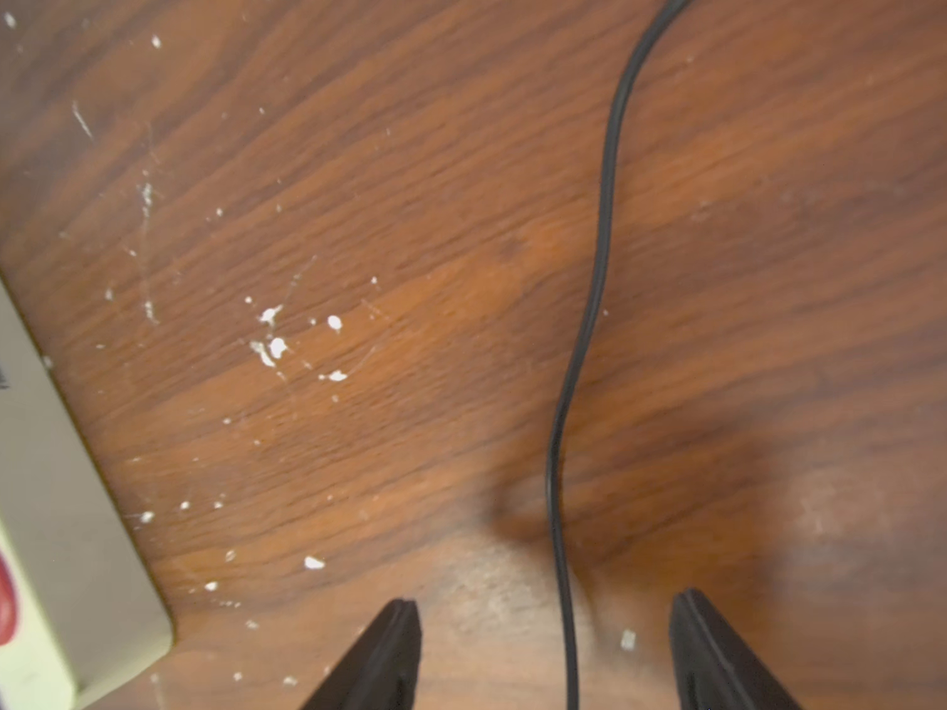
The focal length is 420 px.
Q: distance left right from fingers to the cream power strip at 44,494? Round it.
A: It's 18 cm to the left.
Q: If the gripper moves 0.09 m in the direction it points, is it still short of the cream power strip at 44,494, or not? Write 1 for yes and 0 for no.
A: 0
